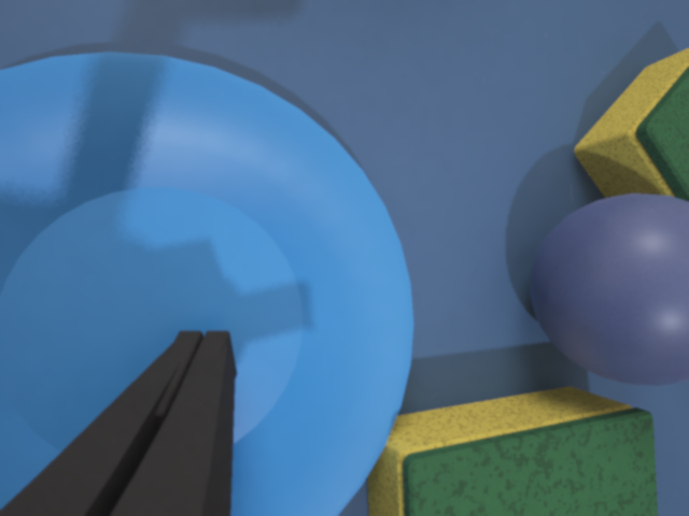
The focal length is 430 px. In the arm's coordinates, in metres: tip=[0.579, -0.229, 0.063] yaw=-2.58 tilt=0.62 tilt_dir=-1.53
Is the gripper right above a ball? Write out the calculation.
Ball: pixel (618, 288)
Where the gripper would land if lowered vertically: (208, 347)
Gap right in the picture ≈ 0.115 m
Gap up in the picture ≈ 0.018 m
Picture right, in the arm's axes = (cos(yaw), sin(yaw)) = (cos(-2.58), sin(-2.58)) = (-0.846, -0.533)
Picture up, in the arm's axes = (-sin(yaw), cos(yaw)) = (0.533, -0.846)
Move = gap right × picture right + gap up × picture up = 0.115 × (-0.846, -0.533) + 0.018 × (0.533, -0.846) = (-0.088, -0.077) m
Target = tip + move = (0.579, -0.229) + (-0.088, -0.077) = (0.491, -0.306) m
Length of the move = √((-0.088)² + (-0.077)²) = 0.117 m
Lined up (within 0.02 m)? 0.117 ≥ 0.02, so no
